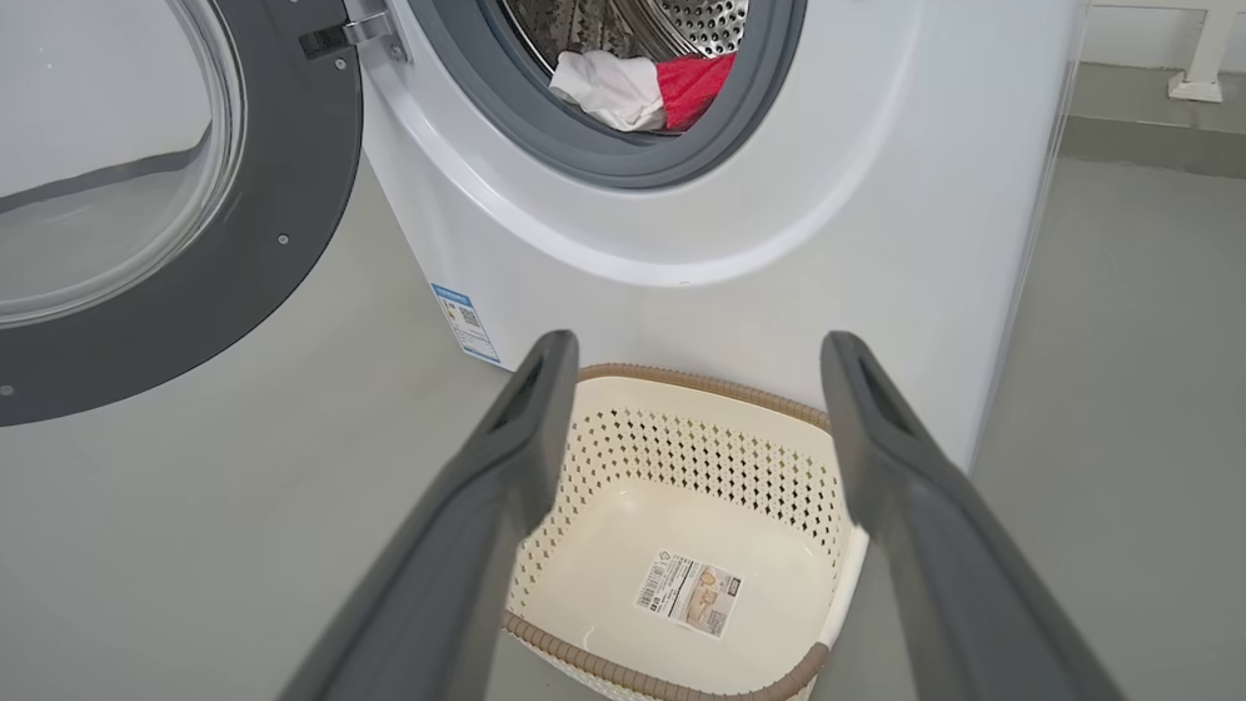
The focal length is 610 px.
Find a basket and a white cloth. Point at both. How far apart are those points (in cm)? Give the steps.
Basket: pixel (688, 565), depth ≈ 55.8 cm
White cloth: pixel (606, 83), depth ≈ 53.4 cm
Difference in the image plane ≈ 43.8 cm
Depth difference = 55.8 − 53.4 = 2.4 cm
Total distance = √(difference in the image plane² + depth difference²) = √(43.8² + 2.4²) = 43.9 cm
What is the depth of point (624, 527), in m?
0.601
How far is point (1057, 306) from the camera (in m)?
0.766
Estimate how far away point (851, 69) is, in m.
0.345
